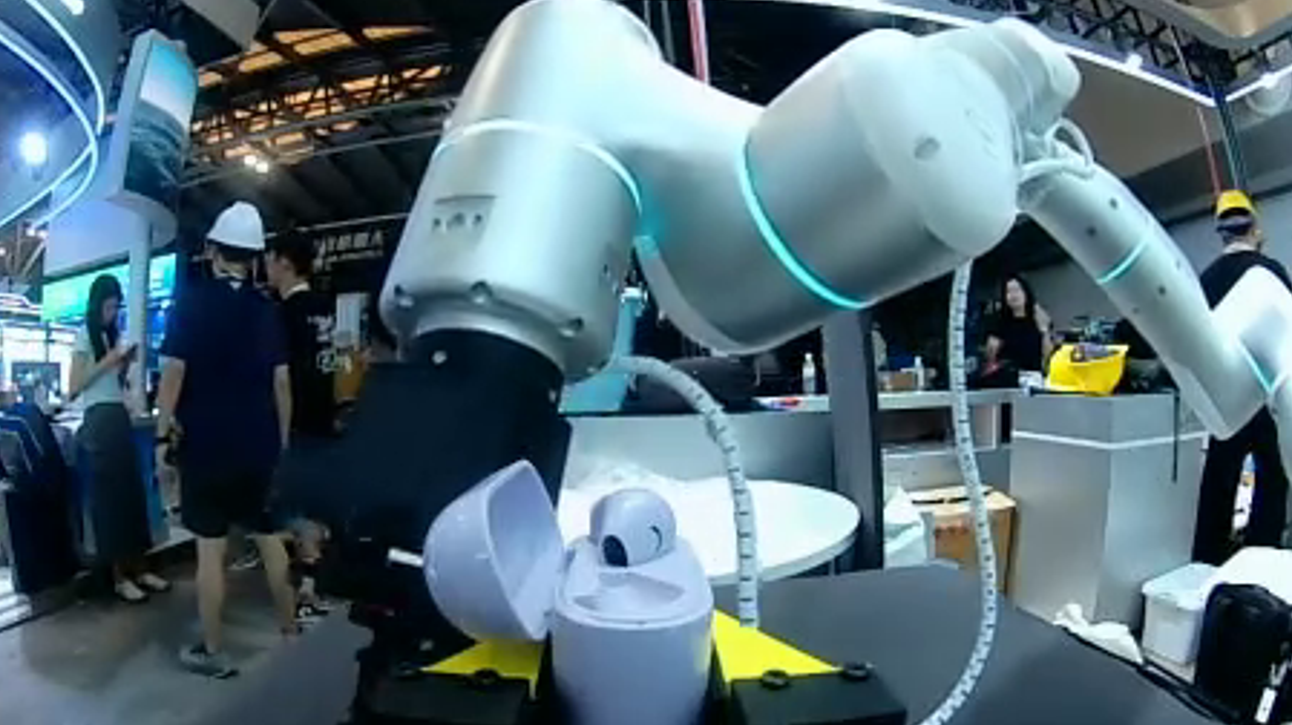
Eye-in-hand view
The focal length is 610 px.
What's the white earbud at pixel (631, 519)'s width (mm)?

14

